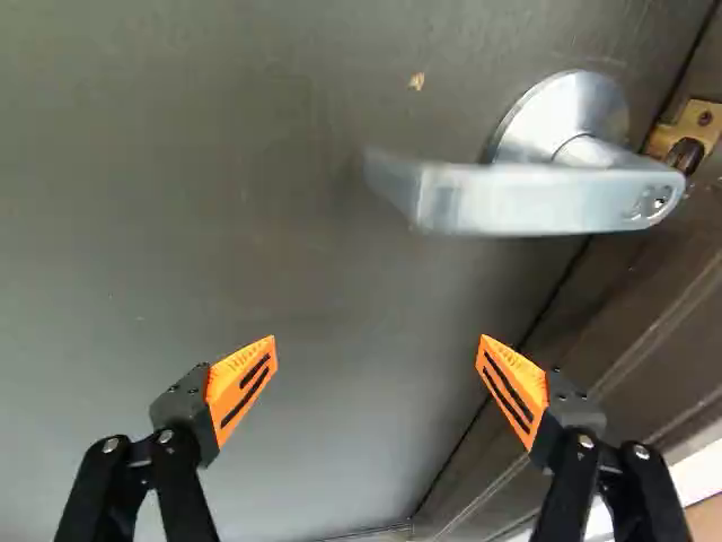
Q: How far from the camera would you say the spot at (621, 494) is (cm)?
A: 9.8 cm
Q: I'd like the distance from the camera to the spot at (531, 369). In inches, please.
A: 5.5 in
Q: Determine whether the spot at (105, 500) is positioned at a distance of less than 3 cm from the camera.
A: no
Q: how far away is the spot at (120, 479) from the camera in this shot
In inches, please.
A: 3.8 in
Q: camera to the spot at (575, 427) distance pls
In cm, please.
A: 11.2 cm
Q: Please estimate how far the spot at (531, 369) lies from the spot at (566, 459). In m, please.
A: 0.050 m
